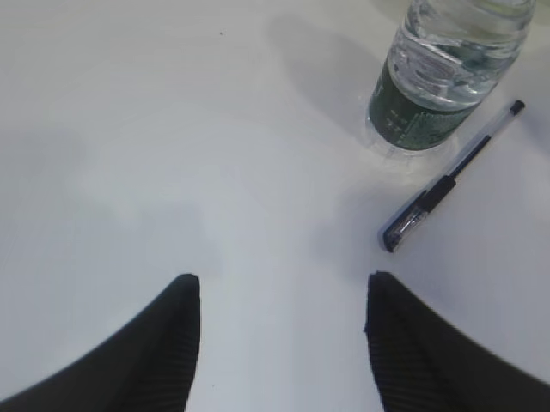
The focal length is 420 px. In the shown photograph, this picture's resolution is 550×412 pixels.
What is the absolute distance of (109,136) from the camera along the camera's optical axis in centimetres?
31.8

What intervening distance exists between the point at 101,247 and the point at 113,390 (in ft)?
0.81

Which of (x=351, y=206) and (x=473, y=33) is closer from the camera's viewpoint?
(x=473, y=33)

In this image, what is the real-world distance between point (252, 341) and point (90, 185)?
0.16m

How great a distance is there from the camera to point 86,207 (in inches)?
11.92

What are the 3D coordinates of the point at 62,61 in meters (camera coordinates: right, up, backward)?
(-0.169, 0.103, -0.338)

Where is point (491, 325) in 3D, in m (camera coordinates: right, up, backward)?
(0.140, -0.087, -0.275)

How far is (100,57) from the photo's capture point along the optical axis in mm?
338

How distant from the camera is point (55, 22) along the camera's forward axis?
348 millimetres

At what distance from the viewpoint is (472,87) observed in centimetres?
20.9

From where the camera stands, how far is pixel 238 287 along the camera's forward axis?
285 mm

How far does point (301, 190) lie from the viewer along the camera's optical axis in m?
0.30

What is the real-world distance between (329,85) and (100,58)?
7.18 inches

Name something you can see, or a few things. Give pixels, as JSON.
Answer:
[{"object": "water bottle", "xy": [443, 72]}]

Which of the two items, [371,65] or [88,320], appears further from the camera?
[371,65]

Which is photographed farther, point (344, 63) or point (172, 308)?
point (344, 63)

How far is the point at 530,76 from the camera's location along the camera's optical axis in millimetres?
325

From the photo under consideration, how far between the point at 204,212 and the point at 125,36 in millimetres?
163
